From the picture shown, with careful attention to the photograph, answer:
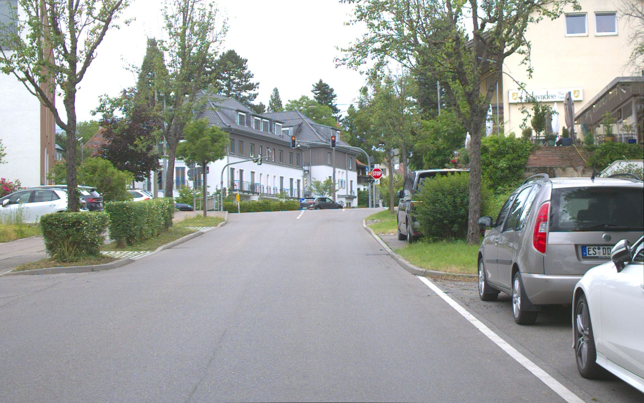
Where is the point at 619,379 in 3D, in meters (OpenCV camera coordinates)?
(2.27, 1.37, 8.69)

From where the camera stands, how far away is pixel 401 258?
81.0ft

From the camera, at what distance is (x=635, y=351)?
7.63 meters

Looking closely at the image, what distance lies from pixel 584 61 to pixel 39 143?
86.2 feet

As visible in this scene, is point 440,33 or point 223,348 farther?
point 440,33

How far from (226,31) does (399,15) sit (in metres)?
17.7

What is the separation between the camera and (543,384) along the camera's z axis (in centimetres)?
892

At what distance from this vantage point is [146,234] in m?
29.8

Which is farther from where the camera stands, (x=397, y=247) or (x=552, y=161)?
(x=552, y=161)

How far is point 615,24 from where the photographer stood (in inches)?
2208

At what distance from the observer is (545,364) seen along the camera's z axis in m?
9.99

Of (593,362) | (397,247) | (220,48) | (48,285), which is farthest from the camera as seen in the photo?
(220,48)

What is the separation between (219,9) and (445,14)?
14530 mm

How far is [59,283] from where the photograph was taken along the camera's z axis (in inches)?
748

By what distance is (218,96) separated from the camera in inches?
1488

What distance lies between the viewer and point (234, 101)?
1473 inches

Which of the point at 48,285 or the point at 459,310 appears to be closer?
the point at 459,310

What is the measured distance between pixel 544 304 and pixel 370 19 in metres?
11.0

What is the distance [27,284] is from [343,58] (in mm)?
8912

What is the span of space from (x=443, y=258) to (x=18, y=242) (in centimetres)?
1636

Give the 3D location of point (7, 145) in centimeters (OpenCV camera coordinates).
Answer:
(-1382, -226, 5086)

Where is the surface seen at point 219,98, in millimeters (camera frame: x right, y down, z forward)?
(-3269, -3214, 37477)

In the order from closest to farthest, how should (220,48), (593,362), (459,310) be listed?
(593,362) < (459,310) < (220,48)
